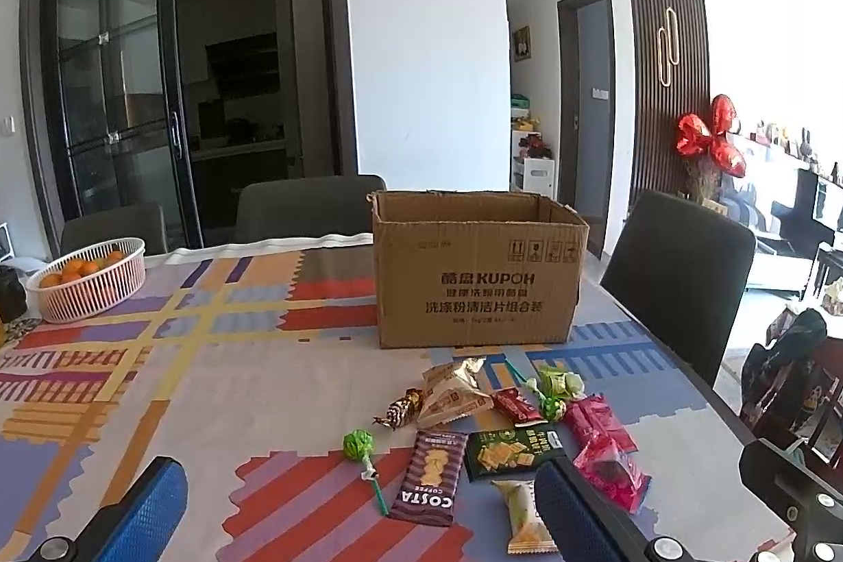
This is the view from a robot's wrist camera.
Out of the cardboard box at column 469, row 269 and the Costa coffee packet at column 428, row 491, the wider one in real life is the cardboard box.
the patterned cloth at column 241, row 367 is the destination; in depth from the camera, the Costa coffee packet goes farther
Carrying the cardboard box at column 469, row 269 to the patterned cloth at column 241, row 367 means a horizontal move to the left in the frame.
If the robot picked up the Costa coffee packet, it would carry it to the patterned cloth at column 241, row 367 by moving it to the left in the frame.
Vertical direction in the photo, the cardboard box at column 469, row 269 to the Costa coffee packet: down.
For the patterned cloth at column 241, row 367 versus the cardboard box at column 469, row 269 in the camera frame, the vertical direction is down.
